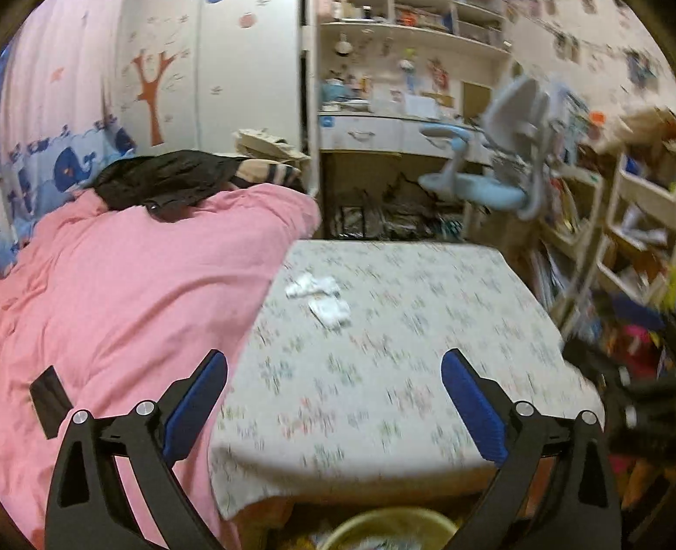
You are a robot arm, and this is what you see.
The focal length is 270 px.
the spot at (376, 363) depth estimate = 32 centimetres.
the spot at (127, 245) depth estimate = 44 centimetres.
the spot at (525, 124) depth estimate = 58 centimetres.
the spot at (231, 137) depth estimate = 117 centimetres.
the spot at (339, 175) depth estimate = 178 centimetres.
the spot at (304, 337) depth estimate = 36 centimetres.
